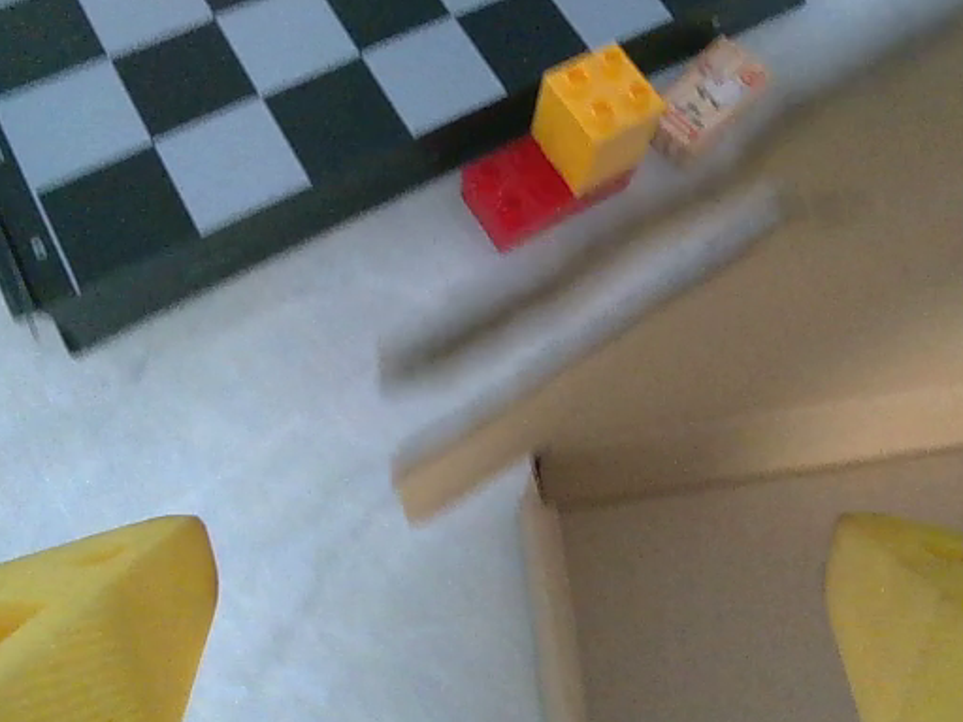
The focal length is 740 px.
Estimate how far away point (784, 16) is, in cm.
35.8
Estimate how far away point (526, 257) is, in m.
0.296
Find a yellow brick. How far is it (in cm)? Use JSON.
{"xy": [596, 106], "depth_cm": 25.4}
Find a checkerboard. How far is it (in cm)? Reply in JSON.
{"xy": [204, 53], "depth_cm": 26.7}
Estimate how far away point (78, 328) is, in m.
0.247
